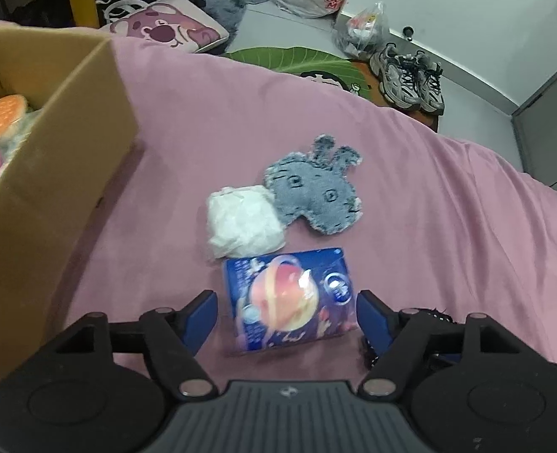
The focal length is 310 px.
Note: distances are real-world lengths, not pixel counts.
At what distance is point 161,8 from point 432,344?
1.036 m

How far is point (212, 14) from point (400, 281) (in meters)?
1.087

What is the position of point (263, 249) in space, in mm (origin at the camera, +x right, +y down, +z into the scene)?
(-8, 12, 172)

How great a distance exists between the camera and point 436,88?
866 mm

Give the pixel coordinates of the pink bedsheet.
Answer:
[438,202]

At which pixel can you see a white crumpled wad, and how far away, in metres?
(244, 220), 0.169 metres

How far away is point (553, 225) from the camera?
0.805 ft

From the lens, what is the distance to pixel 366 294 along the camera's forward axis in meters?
0.136

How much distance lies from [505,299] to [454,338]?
0.600 feet

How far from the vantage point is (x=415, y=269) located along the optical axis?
203 millimetres

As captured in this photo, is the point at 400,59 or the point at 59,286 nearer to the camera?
the point at 59,286

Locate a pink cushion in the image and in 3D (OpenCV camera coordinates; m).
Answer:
(165, 27), at (-0.324, -0.556, 0.712)

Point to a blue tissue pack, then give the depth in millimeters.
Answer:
(291,298), 165 millimeters

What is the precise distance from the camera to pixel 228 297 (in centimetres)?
16.2

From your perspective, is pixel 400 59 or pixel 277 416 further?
pixel 400 59

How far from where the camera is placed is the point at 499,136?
3.317 feet

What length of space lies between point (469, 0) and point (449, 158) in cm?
102.6

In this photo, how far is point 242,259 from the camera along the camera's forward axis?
6.65 inches

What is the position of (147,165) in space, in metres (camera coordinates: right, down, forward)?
(-0.089, -0.041, 0.196)

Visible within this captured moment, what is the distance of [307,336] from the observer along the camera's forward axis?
0.162 m

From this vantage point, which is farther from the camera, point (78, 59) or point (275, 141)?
point (275, 141)

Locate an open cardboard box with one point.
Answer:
(59,151)

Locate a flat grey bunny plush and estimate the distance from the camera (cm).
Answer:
(316,189), 19.3 cm
